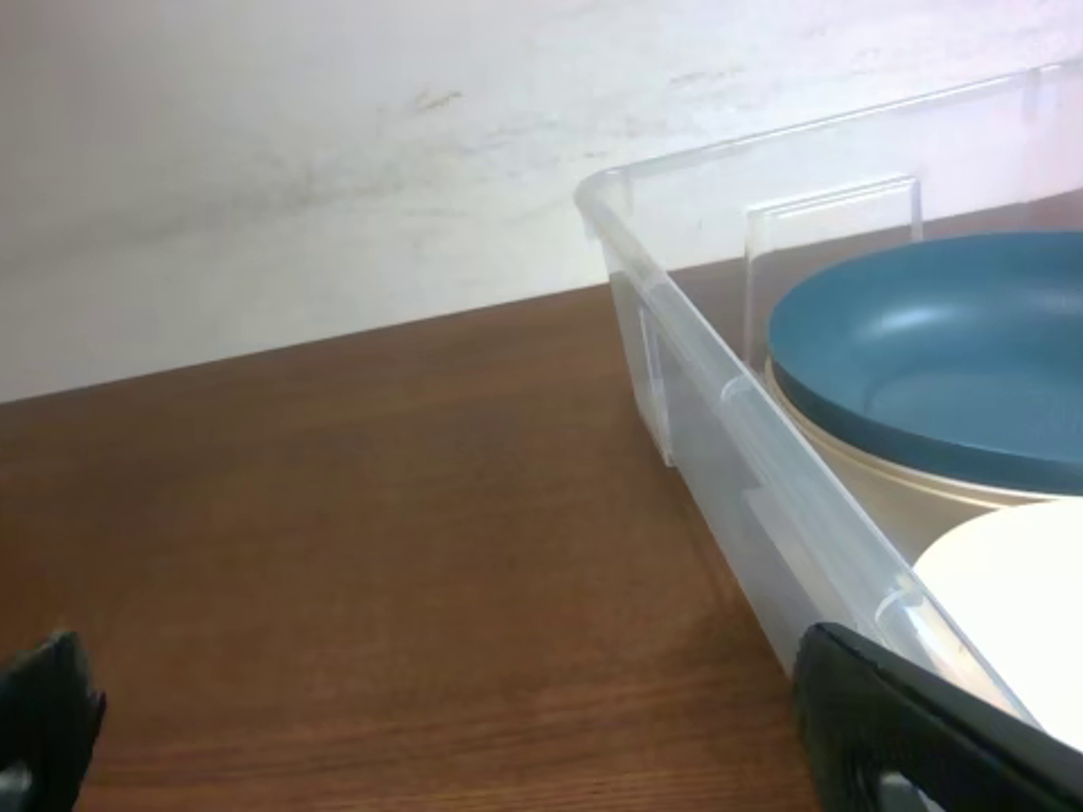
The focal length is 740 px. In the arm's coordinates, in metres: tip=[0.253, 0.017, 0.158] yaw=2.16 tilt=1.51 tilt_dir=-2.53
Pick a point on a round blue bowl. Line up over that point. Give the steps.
Round blue bowl: pixel (973, 348)
Where the gripper would land: below the image
Offset right in the image ~ 0.235 m
Offset up in the image ~ 0.264 m
Image right, in the arm's axes = (cos(yaw), sin(yaw)) = (cos(2.16), sin(2.16)) = (-0.556, 0.831)
Image up, in the arm's axes = (-sin(yaw), cos(yaw)) = (-0.831, -0.556)
Move = offset right * image right + offset up * image up = 0.235 * (-0.556, 0.831) + 0.264 * (-0.831, -0.556) = (-0.350, 0.049) m
Goal = tip + move = (0.253, 0.017) + (-0.350, 0.049) = (-0.097, 0.066) m
Length of the move = sqrt((-0.350)**2 + 0.049**2) = 0.353 m
Already lined up (within 0.02 m)? 0.353 >= 0.02, so no
